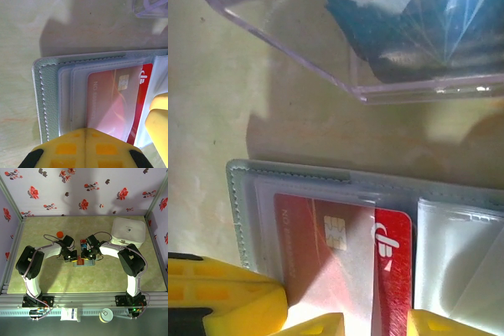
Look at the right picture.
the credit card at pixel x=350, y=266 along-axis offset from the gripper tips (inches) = 0.7
